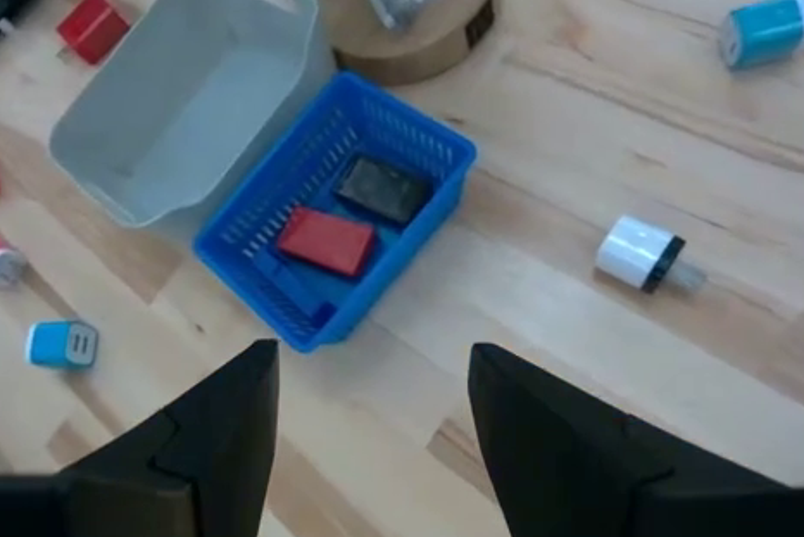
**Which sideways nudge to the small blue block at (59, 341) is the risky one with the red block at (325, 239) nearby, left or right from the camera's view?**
Right

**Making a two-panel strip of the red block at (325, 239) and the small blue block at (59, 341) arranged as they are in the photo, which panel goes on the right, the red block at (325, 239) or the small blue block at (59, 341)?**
The red block

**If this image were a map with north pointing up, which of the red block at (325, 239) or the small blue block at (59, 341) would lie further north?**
The red block

